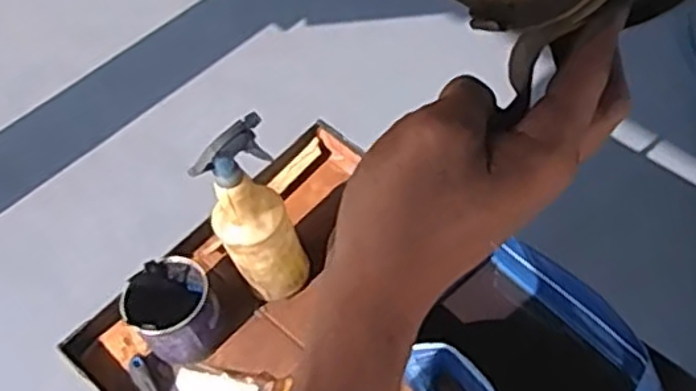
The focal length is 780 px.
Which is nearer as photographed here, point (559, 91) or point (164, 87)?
point (559, 91)

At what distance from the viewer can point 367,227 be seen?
0.298m

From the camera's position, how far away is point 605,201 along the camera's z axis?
201.8cm

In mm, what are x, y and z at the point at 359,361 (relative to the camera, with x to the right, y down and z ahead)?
(6, 64, 307)

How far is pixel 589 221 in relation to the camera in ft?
6.642

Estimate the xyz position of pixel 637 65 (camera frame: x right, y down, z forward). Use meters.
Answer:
(0.810, -0.363, 2.074)

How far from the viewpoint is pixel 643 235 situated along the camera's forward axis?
1.950 m

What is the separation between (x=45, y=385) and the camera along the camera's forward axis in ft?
6.679

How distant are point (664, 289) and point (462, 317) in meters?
1.113

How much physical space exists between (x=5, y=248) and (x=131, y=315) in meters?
1.318

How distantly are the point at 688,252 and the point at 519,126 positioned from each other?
1.772 meters

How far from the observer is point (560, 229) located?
2.055 m

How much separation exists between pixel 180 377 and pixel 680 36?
1.714 m

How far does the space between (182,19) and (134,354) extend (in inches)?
65.50

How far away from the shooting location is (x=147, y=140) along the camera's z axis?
222.3 cm

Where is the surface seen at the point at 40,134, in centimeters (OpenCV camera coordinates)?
(-84.2, -17.6, 226.6)

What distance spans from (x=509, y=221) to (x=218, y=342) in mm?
756

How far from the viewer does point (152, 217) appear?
7.117 ft

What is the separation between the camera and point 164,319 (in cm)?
96.1
